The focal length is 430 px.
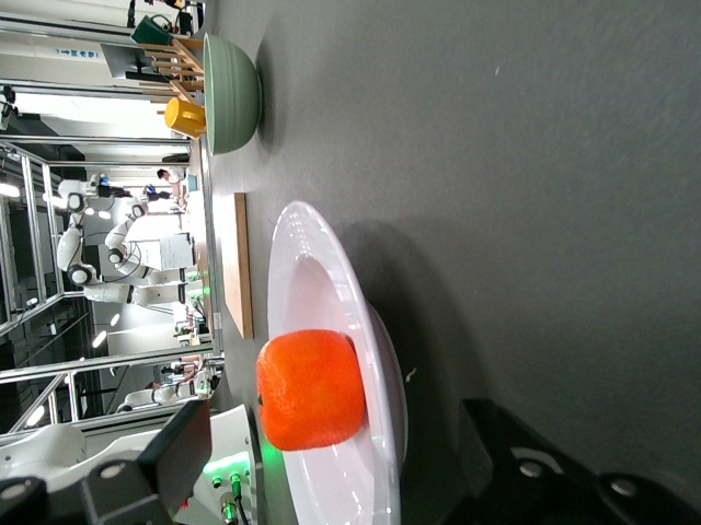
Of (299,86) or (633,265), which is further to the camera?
(299,86)

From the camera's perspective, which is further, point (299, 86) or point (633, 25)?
point (299, 86)

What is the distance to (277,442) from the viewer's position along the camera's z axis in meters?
0.216

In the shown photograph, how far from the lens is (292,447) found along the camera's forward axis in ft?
0.711

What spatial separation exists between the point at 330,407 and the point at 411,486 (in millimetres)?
54

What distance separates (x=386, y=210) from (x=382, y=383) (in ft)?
0.313

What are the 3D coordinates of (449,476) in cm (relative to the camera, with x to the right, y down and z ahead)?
(3.9, 8.6, 17.1)

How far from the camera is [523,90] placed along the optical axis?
12.3 cm

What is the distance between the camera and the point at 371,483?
217 mm

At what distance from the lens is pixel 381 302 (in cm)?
22.2

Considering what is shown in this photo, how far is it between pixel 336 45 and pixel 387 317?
16.7 cm

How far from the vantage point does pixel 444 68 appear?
0.518 ft

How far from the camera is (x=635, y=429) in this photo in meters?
0.098

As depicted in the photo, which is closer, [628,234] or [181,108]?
[628,234]

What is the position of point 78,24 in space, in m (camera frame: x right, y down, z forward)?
(-0.803, -0.697, 1.222)

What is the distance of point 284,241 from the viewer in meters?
0.273

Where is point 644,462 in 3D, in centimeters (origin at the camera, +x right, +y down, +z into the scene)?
(6.7, 4.6, 9.6)

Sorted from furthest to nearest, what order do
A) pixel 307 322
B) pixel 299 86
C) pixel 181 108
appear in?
pixel 181 108 → pixel 299 86 → pixel 307 322

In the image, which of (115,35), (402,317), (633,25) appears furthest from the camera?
(115,35)

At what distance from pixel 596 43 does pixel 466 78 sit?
0.167 feet

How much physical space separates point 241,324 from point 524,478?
0.644 metres

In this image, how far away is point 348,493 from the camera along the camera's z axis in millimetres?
241

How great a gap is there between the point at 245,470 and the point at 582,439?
74.5cm
